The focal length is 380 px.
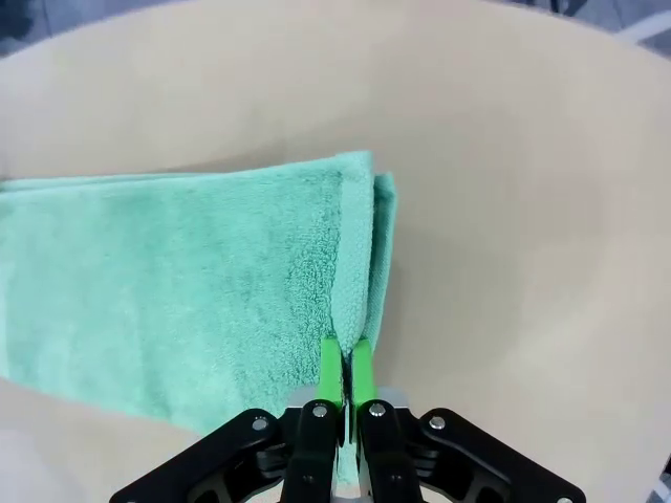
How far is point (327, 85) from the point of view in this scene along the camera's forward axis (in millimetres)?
211

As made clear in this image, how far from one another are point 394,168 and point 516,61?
113 millimetres

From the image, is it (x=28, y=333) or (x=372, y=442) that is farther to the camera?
(x=28, y=333)

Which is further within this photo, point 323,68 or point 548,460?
point 548,460

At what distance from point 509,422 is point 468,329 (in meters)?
0.09

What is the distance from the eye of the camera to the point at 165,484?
0.07 meters

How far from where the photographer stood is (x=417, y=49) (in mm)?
206

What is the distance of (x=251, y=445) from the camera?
0.294 feet

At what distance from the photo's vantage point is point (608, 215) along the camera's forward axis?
0.23 m

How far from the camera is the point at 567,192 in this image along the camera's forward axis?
22.3 cm

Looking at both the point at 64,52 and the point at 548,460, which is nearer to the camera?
the point at 64,52

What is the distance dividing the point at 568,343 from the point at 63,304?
37.2cm

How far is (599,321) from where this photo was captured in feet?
0.79

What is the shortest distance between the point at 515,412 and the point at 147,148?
12.76 inches

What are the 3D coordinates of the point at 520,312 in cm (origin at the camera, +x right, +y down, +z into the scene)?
(12.6, 3.6, 23.9)

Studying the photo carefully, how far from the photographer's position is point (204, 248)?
0.21m

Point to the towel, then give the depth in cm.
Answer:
[179, 272], 21.1 cm

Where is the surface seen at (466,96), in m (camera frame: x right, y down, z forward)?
(0.080, -0.101, 0.212)
